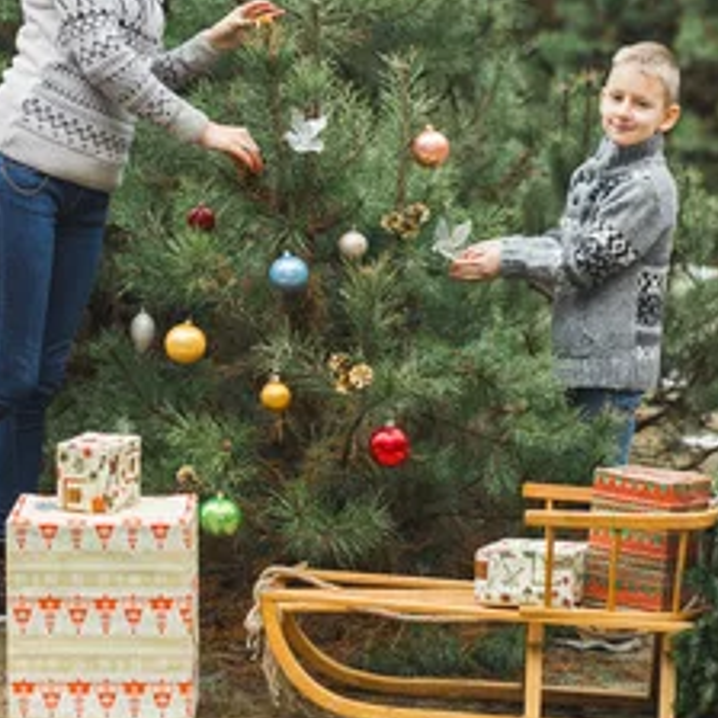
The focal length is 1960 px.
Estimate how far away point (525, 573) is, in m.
4.07
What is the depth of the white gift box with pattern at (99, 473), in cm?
402.3
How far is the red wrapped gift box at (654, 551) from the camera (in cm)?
414.8
